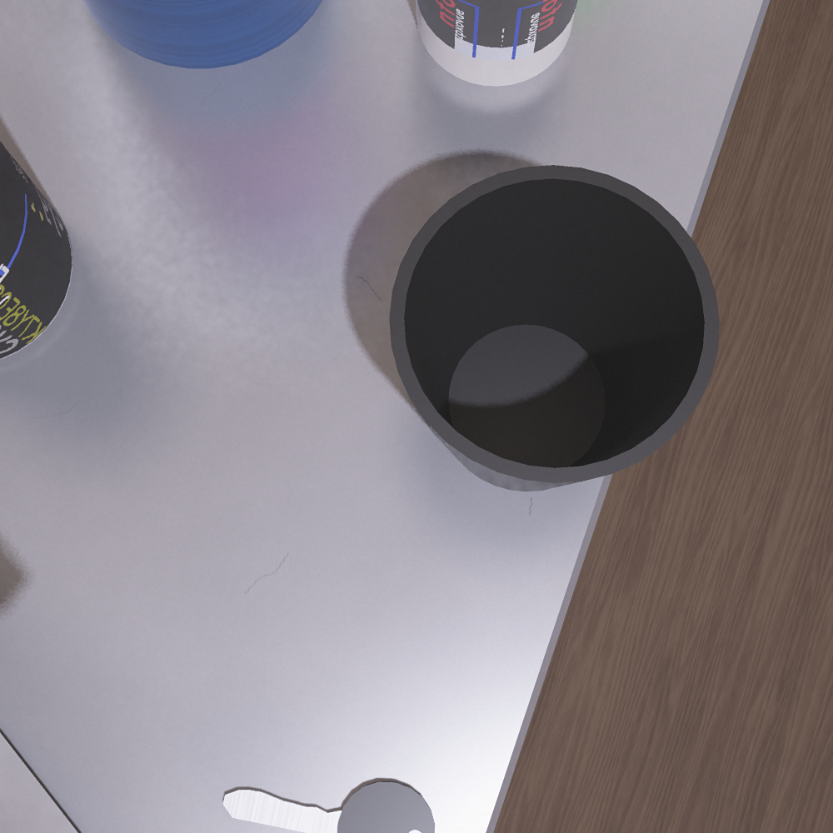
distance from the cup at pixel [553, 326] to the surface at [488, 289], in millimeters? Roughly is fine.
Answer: 31 millimetres
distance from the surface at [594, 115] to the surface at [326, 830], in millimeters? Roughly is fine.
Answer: 201 millimetres
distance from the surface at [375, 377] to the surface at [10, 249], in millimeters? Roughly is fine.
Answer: 97 millimetres
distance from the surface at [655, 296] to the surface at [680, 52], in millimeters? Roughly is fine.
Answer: 106 millimetres
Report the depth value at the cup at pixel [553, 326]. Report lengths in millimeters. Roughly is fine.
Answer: 336 millimetres
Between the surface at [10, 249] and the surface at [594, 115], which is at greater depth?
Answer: The surface at [594, 115]
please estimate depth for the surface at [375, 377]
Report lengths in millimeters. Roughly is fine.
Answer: 340 millimetres
